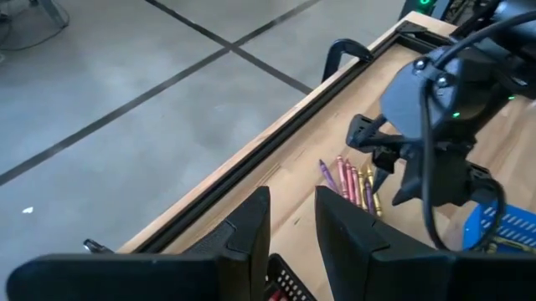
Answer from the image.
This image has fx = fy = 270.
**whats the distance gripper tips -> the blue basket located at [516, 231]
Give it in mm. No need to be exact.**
415 mm

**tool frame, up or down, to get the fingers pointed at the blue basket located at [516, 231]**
down

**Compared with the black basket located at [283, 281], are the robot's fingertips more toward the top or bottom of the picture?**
top

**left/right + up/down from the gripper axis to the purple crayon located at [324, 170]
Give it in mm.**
78 mm to the right / 122 mm down

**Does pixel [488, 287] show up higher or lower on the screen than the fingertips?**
lower

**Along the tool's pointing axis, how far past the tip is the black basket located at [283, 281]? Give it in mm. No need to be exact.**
145 mm

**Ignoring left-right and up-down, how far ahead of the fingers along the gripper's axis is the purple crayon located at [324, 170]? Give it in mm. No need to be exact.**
310 mm

